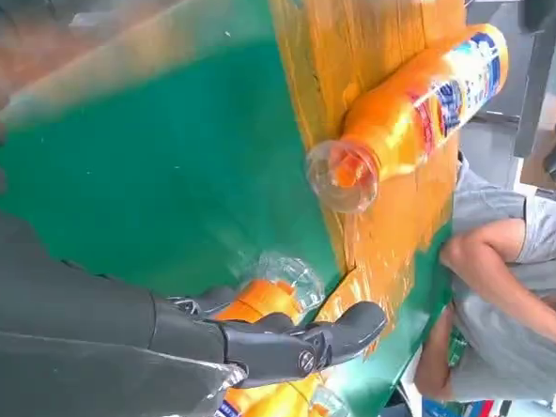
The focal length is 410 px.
<question>What's farther from the viewpoint: the surface at <442, 359> or the surface at <264, 257>?</question>
<answer>The surface at <442, 359> sits farther back.</answer>
<question>Need the closer of the surface at <34, 41> and the surface at <393, 326> to the camera.</question>
<answer>Should be the surface at <34, 41>.</answer>
<question>What's the distance between the surface at <501, 361> and the surface at <264, 257>?</question>
<answer>Approximately 27.3 inches.</answer>
<question>Depth to the surface at <433, 348>, please.</question>
<answer>Roughly 34.4 inches from the viewpoint.</answer>
<question>Estimate how far from the lens the surface at <501, 361> is.</question>
<answer>About 31.7 inches.</answer>
